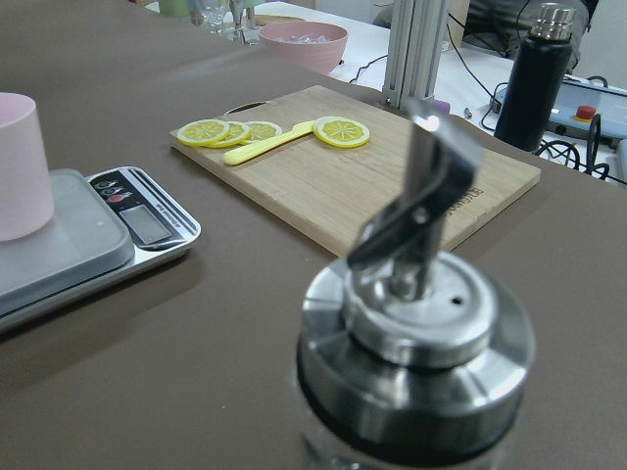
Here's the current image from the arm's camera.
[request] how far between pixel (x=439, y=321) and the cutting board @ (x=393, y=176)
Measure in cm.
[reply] approx. 30.3 centimetres
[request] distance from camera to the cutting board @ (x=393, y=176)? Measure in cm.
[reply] approx. 44.2 centimetres
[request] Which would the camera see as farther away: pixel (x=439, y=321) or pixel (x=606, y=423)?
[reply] pixel (x=606, y=423)
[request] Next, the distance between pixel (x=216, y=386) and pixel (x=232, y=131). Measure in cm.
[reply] approx. 30.5 centimetres
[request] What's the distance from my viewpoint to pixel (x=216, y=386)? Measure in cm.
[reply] approx. 27.1 centimetres
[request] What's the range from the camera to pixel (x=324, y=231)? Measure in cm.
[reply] approx. 37.2 centimetres
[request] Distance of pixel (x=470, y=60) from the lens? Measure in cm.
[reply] approx. 116.3 centimetres
